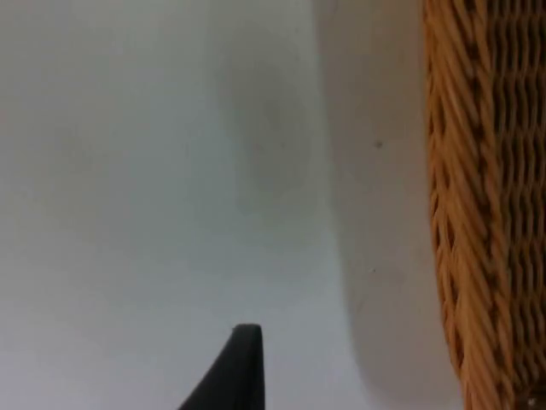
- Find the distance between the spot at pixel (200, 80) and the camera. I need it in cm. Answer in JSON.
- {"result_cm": 22.2}
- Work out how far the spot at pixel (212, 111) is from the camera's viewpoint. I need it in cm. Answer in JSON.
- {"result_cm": 22.3}
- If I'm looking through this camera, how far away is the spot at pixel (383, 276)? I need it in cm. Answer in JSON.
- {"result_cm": 24.1}
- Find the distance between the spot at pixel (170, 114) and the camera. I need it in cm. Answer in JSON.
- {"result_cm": 22.0}
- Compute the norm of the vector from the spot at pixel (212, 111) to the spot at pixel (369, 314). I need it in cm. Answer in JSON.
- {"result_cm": 11.5}
